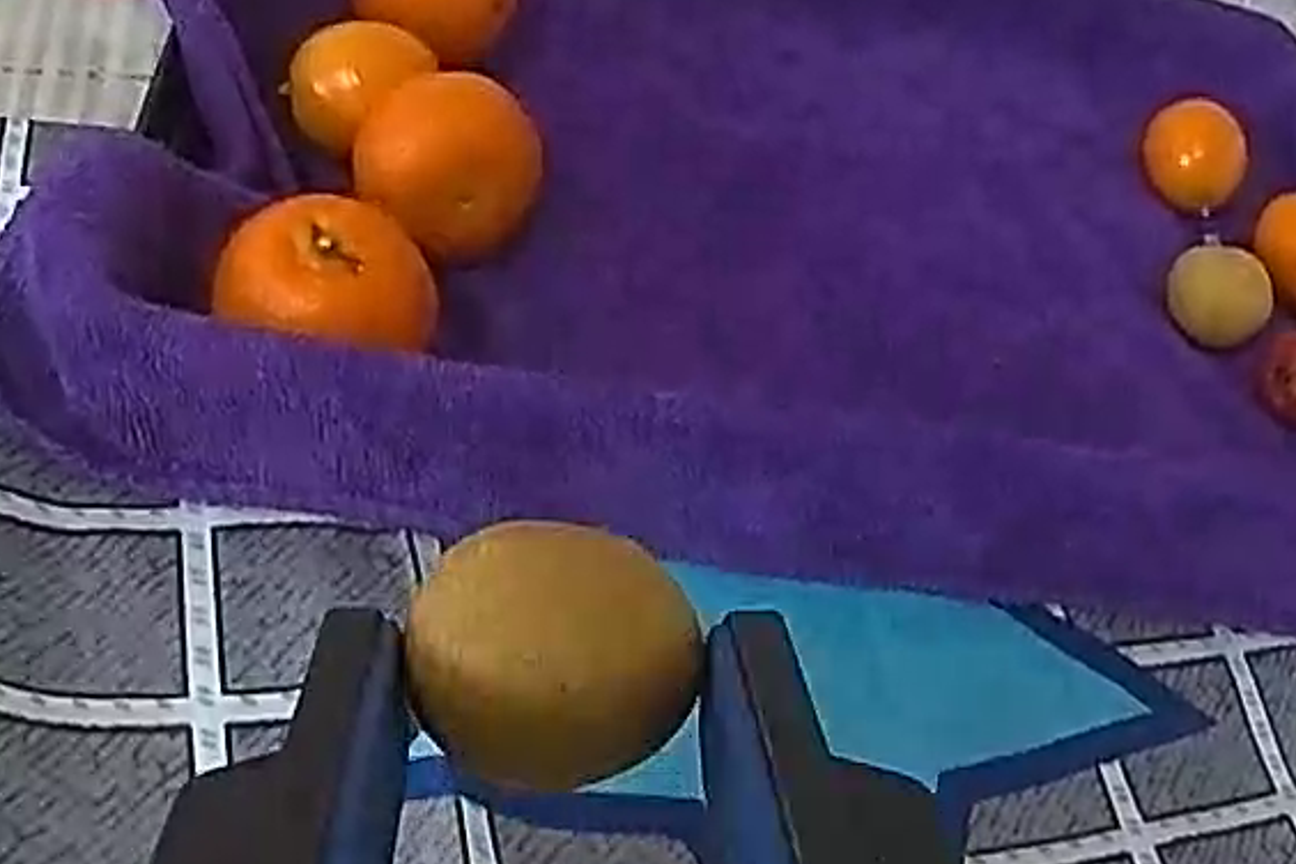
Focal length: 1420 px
**Question:** If the camera's near clipping plane were pushed steadily outward, which of the small brown-green round fruit at (552, 642) or the oval orange fruit at (451, 155) would get clipped first?
**Answer:** the small brown-green round fruit

**Question:** Which of the small brown-green round fruit at (552, 642) or the oval orange fruit at (451, 155) would a ball rolled straight from the camera at constant speed hit first, if aimed at each in turn?
**Answer:** the small brown-green round fruit

**Question:** Viewing this photo on a small screen that starts at the top and scrolls down, which of the small brown-green round fruit at (552, 642) or the oval orange fruit at (451, 155) comes into view first?
**Answer:** the oval orange fruit

